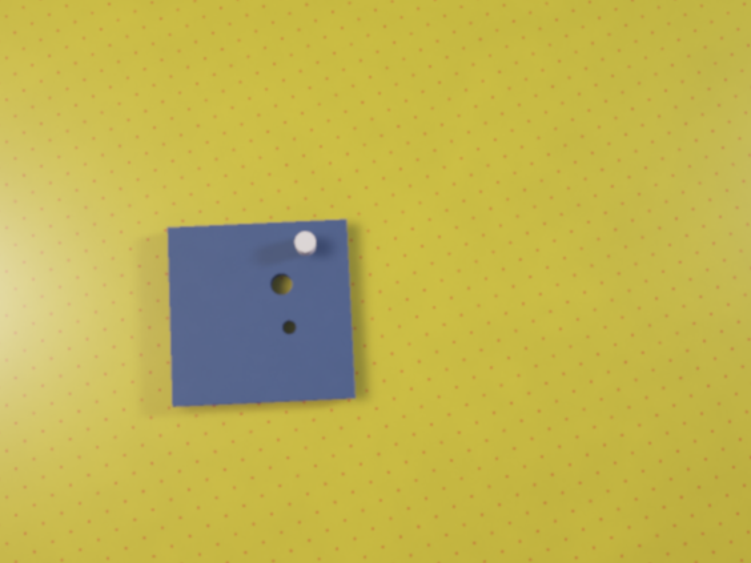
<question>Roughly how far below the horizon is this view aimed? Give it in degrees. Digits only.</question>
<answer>82</answer>
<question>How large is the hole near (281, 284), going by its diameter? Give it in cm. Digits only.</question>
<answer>1.2</answer>
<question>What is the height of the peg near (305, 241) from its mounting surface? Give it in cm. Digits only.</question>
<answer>1.2</answer>
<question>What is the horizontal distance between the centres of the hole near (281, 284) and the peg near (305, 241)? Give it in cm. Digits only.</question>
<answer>2.5</answer>
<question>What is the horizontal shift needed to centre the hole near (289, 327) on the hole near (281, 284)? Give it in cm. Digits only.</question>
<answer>2.4</answer>
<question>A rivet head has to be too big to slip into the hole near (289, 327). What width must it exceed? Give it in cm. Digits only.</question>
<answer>0.8</answer>
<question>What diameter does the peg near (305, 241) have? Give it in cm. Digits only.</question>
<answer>1.1</answer>
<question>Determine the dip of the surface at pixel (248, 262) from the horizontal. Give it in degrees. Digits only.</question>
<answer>0</answer>
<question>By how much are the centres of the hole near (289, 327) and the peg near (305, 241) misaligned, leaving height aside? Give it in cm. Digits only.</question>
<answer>4.5</answer>
